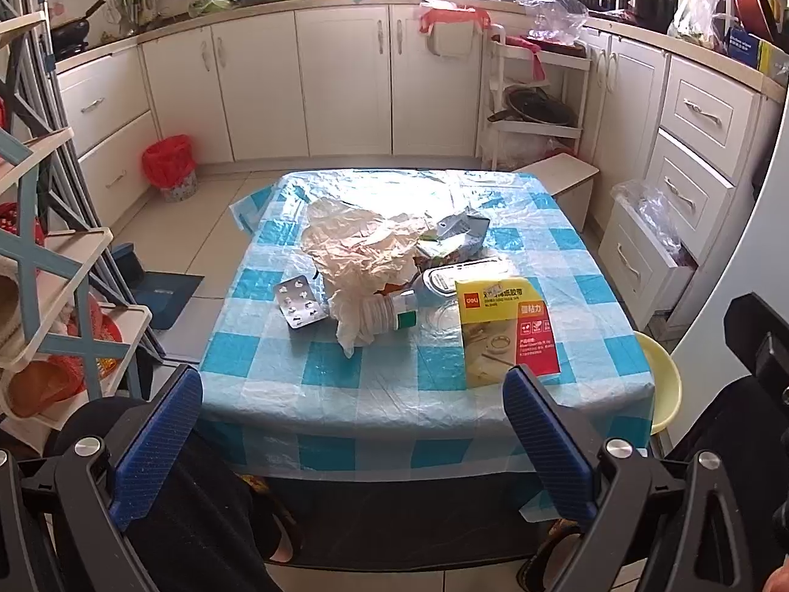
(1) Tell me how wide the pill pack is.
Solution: around 4.7 cm
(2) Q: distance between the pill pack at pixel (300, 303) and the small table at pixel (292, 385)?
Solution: around 11.7 cm
